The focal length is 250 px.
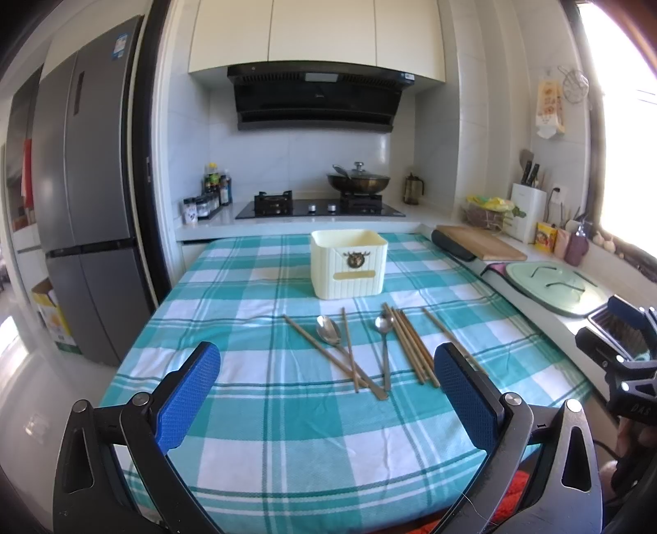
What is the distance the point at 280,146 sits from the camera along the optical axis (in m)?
1.324

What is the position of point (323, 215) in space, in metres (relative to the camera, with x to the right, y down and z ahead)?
(-0.010, -0.237, 1.055)

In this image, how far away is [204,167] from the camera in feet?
3.940

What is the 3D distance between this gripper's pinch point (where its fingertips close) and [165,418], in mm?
89

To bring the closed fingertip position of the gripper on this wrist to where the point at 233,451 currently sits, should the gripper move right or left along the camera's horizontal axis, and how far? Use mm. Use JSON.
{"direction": "left", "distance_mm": 110}

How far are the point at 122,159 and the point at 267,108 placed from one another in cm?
76.6

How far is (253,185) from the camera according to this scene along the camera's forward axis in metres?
1.398

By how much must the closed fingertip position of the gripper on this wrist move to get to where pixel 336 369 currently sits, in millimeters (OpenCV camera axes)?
(17, 118, 246)

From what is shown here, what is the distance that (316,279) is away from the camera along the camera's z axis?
0.560m

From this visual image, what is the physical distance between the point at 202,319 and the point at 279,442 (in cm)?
31.9

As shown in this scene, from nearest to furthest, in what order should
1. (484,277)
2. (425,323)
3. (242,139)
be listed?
(425,323) → (484,277) → (242,139)

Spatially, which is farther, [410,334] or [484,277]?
[484,277]

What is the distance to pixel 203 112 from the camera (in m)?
1.064

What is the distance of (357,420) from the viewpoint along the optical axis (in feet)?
0.944

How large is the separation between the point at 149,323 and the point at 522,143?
1522 millimetres

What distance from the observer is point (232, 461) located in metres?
0.220

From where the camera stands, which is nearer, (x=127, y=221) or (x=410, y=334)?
(x=410, y=334)

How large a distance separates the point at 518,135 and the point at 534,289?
0.850 meters

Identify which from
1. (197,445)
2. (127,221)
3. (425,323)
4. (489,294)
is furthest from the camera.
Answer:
(127,221)

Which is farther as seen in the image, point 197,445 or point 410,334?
point 410,334

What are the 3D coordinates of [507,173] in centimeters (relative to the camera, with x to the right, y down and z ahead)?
(83.2, -45.3, 87.8)

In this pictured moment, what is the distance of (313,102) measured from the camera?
3.630ft

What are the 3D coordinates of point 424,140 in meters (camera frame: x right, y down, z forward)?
(0.578, -0.769, 1.265)

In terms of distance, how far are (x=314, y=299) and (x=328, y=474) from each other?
0.388 m

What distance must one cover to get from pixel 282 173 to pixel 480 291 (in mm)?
1222

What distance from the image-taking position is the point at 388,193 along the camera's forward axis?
1.521 metres

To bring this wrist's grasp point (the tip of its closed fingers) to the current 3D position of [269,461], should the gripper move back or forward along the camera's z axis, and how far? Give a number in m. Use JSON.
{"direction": "forward", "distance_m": 0.098}
